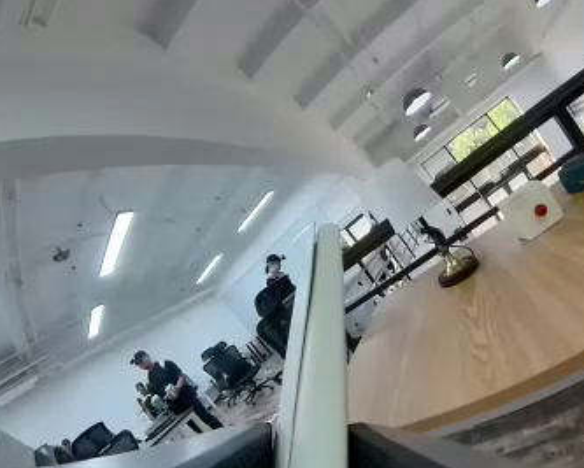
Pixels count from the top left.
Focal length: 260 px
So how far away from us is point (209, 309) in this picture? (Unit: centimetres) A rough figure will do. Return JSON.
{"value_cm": 604}

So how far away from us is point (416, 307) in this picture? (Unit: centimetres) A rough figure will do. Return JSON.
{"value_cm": 71}

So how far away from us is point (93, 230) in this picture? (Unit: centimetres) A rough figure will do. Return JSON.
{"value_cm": 370}

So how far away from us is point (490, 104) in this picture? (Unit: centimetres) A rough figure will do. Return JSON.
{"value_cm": 505}

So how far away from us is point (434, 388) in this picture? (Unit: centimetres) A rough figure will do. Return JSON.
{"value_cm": 34}

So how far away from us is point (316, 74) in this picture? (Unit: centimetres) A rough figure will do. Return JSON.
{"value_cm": 446}

